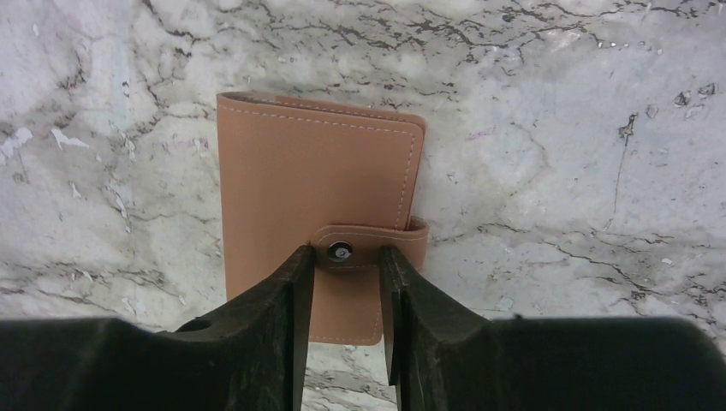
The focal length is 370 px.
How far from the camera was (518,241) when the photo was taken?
5.96 inches

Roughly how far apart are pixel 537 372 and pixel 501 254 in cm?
13.0

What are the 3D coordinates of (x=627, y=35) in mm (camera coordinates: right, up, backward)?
(84, 55, -117)

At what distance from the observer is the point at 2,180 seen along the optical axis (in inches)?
7.15

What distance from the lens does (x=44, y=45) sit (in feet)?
0.49

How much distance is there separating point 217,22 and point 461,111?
0.313 feet

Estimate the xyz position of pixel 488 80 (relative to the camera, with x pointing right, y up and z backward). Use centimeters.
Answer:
(4.3, 4.4, -12.9)

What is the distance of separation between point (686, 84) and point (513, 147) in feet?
0.18

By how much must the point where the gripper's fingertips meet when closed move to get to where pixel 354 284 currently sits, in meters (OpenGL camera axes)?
(0.002, -0.014, -0.009)

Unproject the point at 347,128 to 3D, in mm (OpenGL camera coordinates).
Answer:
(-7, 28, -132)

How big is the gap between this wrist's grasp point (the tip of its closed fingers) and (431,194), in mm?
41

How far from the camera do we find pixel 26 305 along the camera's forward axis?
0.712ft

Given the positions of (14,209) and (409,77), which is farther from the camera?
(14,209)

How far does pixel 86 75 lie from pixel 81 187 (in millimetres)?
54

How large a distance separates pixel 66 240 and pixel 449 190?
0.20m

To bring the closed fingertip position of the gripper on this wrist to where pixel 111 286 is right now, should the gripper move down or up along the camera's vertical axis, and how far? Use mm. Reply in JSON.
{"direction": "down", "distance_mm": 24}

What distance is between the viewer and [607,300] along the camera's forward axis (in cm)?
15.6

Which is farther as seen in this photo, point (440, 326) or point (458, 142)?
point (458, 142)

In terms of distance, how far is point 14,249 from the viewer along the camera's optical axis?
20.0cm

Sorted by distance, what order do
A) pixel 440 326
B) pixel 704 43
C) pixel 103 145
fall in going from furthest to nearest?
pixel 103 145
pixel 704 43
pixel 440 326

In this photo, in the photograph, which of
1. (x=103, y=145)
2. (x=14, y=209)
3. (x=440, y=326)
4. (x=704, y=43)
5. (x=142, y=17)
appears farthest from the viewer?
(x=14, y=209)

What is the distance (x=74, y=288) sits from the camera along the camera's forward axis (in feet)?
0.67

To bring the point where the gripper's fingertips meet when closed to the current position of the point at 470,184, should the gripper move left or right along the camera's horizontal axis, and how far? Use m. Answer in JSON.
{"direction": "right", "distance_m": 0.048}

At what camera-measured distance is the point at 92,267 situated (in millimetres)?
196

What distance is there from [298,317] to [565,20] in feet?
0.42

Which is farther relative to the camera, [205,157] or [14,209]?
[14,209]

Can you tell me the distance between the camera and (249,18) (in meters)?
0.13
